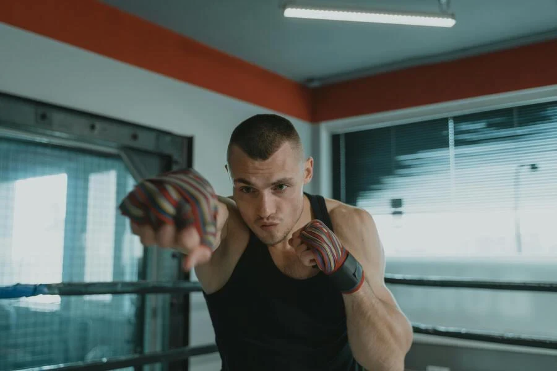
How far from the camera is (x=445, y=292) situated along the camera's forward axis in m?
4.10

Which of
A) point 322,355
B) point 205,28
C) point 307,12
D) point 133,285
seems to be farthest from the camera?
point 205,28

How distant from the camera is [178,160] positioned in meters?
3.61

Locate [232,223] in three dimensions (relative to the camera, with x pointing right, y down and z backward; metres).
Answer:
(-0.14, 0.12, -1.63)

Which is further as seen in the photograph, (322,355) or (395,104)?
(395,104)

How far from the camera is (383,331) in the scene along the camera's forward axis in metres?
1.50

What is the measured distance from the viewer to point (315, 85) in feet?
16.0

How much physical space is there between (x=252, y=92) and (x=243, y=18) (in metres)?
0.93

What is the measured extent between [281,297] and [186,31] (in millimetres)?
2689

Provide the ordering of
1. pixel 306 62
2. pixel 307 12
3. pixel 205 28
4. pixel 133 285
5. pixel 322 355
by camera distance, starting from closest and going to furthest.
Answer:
pixel 322 355 < pixel 133 285 < pixel 307 12 < pixel 205 28 < pixel 306 62

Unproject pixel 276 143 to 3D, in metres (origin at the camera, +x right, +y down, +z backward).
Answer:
(0.00, -0.12, -1.47)

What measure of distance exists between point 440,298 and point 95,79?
2935mm

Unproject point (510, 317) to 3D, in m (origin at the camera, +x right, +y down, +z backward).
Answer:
(1.64, 0.93, -3.78)

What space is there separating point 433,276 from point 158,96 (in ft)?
8.12

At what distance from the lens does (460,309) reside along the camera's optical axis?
4023 mm

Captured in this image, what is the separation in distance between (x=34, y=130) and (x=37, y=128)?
2 centimetres

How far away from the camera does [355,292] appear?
1.44m

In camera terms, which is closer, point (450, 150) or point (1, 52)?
point (1, 52)

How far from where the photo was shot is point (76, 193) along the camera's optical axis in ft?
9.66

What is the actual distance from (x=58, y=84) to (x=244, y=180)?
6.42 ft

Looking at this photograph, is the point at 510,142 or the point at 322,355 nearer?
the point at 322,355

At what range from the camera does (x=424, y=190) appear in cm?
437

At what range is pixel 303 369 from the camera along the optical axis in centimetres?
156
